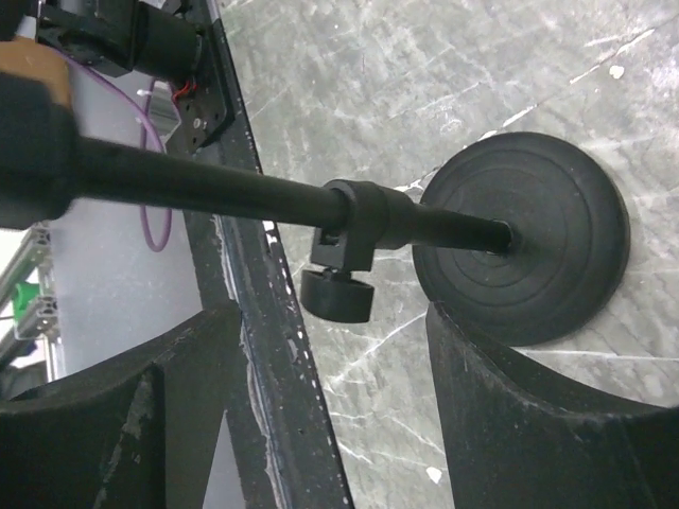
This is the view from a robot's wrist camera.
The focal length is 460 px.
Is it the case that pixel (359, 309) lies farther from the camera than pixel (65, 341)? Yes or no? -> No.
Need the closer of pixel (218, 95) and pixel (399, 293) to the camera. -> pixel (399, 293)
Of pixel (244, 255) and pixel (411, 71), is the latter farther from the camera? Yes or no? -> No.
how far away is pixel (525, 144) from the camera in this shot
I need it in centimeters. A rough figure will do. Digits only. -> 24
